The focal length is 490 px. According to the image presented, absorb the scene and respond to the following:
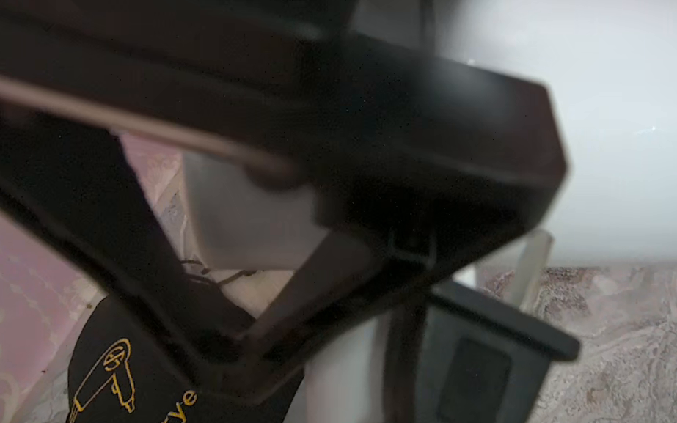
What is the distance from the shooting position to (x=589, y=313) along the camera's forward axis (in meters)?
0.308

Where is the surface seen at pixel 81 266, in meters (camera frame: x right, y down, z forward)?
(-0.032, 0.006, 0.068)

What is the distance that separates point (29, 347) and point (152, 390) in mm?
249

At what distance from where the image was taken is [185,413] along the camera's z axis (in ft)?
1.184

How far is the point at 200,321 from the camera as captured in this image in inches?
3.32

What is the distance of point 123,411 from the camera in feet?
1.255

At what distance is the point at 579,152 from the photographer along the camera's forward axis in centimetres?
8.2

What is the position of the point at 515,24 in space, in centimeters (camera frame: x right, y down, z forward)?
(3.1, -3.0, 8.0)

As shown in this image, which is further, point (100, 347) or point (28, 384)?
point (28, 384)

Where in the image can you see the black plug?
(477, 371)

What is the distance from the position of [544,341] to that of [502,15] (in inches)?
2.00

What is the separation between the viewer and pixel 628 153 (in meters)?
0.082

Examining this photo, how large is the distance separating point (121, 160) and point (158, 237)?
0.012m

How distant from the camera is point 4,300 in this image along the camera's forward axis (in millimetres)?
520

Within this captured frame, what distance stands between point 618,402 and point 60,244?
12.39 inches

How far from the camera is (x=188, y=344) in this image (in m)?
0.082
